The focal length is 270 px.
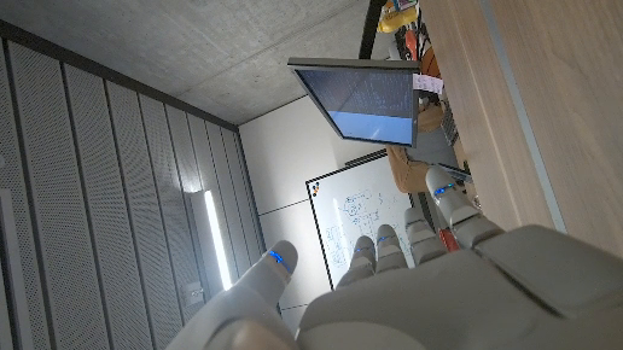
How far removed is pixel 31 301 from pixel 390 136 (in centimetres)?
154.1

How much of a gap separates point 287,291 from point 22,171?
1.887m

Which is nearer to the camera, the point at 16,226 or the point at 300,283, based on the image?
the point at 16,226

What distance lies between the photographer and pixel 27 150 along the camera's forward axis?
1204 millimetres

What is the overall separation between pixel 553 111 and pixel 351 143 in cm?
222.7

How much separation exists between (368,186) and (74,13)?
1.832 m

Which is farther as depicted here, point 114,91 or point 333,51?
point 333,51

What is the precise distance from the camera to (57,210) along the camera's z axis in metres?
1.223

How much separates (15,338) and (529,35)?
1.589 metres

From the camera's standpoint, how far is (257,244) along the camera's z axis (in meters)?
2.490

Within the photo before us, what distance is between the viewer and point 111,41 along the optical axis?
1525mm

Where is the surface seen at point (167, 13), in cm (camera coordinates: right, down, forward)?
(-71.7, -73.3, 145.9)

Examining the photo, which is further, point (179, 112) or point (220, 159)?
point (220, 159)

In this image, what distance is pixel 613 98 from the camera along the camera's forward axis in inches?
6.19

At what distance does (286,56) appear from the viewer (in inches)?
78.91

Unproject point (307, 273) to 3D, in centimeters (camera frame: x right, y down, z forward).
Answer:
(-3.4, 83.7, 239.6)

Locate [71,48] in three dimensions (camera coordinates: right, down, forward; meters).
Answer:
(-1.225, -0.586, 1.506)

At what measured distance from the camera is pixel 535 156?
261mm

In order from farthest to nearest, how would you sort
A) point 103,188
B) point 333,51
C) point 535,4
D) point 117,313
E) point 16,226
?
point 333,51
point 103,188
point 117,313
point 16,226
point 535,4

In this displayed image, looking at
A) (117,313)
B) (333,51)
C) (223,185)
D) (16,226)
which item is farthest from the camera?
(223,185)

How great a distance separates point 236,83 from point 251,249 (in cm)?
126.8

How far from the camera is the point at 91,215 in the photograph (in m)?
1.335

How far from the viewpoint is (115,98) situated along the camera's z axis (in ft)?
5.457
